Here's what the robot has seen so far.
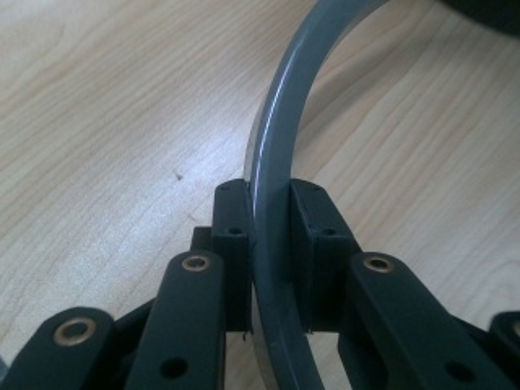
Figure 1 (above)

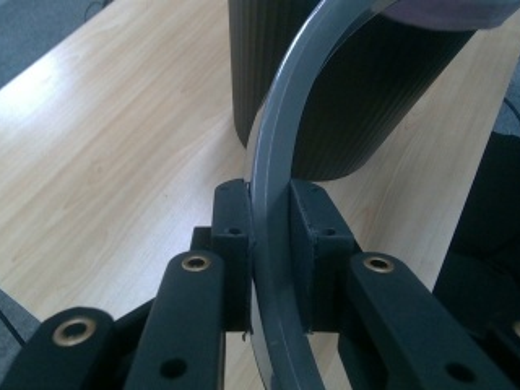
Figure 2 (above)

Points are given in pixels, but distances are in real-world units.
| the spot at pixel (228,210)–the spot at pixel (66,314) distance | 43 millimeters |
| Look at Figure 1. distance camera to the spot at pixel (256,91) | 176 millimeters |
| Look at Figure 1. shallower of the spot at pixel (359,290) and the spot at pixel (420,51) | the spot at pixel (359,290) |
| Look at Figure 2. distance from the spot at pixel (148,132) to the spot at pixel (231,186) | 380 millimeters |
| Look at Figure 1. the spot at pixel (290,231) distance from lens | 97 millimeters |
